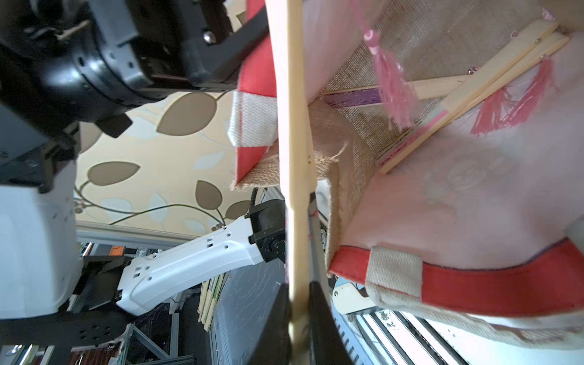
**depth from camera for the point at column 127, row 79
I need it in cm. Roughly is fine. Just the number.**
12

**depth check: the point at column 234, row 329 vs the point at column 436, row 174, which is farther**
point at column 234, row 329

**In terms of distance from the camera, by what margin does the point at column 121, row 331 exceed the point at column 468, row 185 (cm)? Roughly is fine. Just the number.**
10

